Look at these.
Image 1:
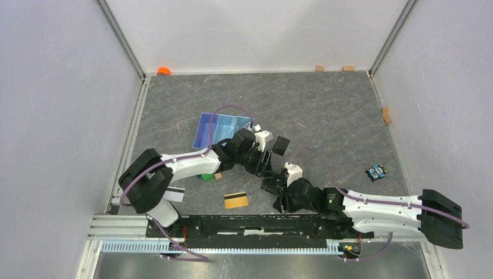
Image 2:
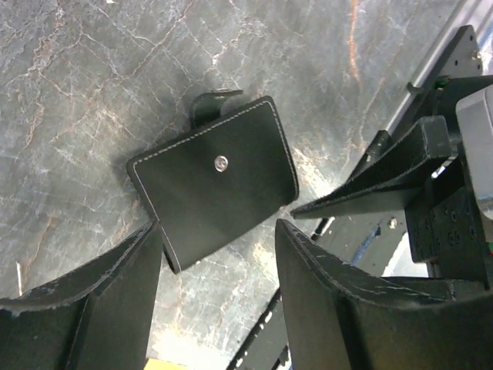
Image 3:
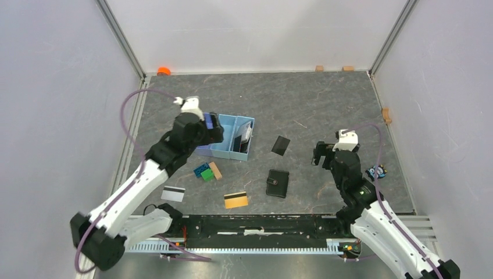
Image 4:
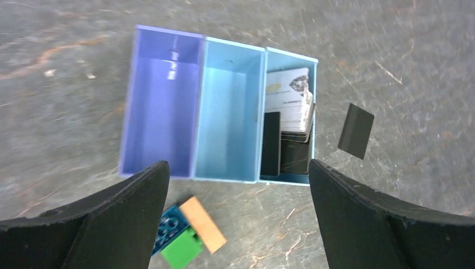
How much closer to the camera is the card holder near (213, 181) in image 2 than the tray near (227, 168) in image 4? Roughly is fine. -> 6 inches
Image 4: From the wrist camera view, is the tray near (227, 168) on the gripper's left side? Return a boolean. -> true
